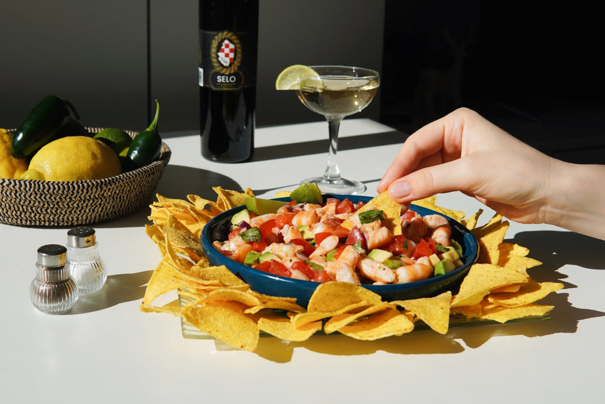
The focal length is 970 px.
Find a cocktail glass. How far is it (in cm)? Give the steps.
Location: (335, 107)
Edge pixels: (334, 193), (338, 66)
Span in pixels = sqrt((338 - 334)**2 + (193 - 66)**2) = 127 px
Real span ~ 15.9 cm
Depth = focal length * real span / span in pixels = 970 * 15.9 / 127 = 121.4 cm
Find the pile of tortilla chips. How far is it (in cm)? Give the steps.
Location: (331, 299)
Edge pixels: (152, 277), (560, 286)
Span in pixels = sqrt((560 - 152)**2 + (286 - 277)**2) = 408 px
Real span ~ 32.9 cm
Depth = focal length * real span / span in pixels = 970 * 32.9 / 408 = 78.2 cm
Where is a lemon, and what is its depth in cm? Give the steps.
Location: (76, 160)
Edge pixels: (30, 161), (119, 159)
Span in pixels = sqrt((119 - 30)**2 + (161 - 159)**2) = 89 px
Real span ~ 9.2 cm
Depth = focal length * real span / span in pixels = 970 * 9.2 / 89 = 100.3 cm
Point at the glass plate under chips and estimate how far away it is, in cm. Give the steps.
Location: (420, 324)
Edge pixels: (181, 324), (550, 315)
Span in pixels = sqrt((550 - 181)**2 + (324 - 315)**2) = 369 px
Real span ~ 30.0 cm
Depth = focal length * real span / span in pixels = 970 * 30.0 / 369 = 78.9 cm
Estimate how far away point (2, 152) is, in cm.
105.2
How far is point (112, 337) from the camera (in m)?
0.793
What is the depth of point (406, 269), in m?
0.787
